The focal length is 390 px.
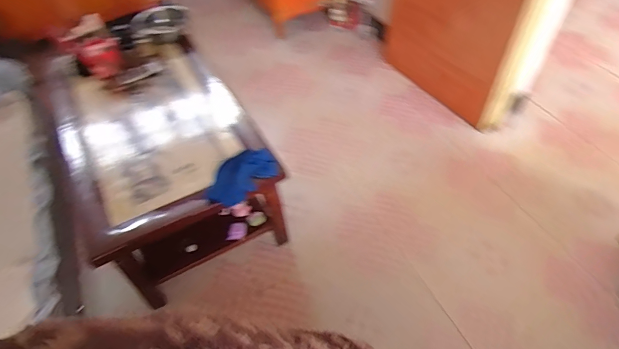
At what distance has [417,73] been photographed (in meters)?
2.055

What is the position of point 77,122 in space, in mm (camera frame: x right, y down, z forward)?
(-813, -181, 1372)

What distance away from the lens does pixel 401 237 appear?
1.614 m

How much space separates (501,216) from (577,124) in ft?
2.427

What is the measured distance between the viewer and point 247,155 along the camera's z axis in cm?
124.6

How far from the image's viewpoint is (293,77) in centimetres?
229.6

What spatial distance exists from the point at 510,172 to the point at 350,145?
736 millimetres

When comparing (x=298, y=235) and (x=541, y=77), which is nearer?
(x=298, y=235)

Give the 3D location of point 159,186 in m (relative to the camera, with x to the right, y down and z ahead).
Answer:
(-0.461, 0.038, 1.207)

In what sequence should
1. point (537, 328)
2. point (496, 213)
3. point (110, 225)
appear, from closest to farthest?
point (110, 225) < point (537, 328) < point (496, 213)

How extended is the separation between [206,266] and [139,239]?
441 mm

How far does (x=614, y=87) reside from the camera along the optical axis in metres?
2.106

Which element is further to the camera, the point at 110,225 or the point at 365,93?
the point at 365,93

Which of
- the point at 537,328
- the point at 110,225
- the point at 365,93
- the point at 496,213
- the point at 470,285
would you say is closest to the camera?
the point at 110,225

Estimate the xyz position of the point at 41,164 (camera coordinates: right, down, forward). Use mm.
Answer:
(-975, -35, 1426)

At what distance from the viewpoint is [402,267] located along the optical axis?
1519 mm

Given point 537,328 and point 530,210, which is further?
point 530,210

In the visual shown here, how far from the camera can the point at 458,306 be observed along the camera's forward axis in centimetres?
140.8

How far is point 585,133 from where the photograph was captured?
1.903 m

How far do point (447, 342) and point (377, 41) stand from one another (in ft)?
5.248

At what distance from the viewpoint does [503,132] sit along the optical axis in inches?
73.63

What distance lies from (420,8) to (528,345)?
1.508 metres

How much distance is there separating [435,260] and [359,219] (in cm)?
34.0
